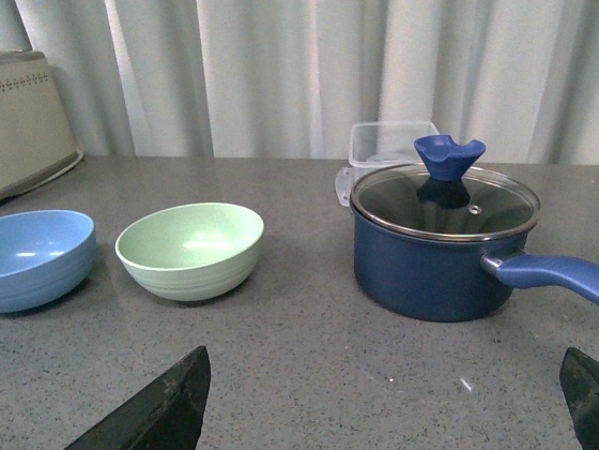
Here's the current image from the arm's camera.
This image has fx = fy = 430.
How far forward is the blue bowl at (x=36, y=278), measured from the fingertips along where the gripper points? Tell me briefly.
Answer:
22.4 cm from the fingertips.
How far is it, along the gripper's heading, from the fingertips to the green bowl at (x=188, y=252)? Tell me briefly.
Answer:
Roughly 31.9 cm ahead of the tips.
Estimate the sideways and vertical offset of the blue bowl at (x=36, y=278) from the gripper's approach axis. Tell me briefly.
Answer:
The gripper should go 26.7 cm left and 12.0 cm down.
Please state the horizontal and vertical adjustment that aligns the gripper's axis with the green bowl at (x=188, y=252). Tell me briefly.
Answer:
Shift 17.2 cm left and 14.7 cm down.
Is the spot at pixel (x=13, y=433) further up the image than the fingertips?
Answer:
No.
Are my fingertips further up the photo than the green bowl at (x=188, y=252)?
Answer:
No.
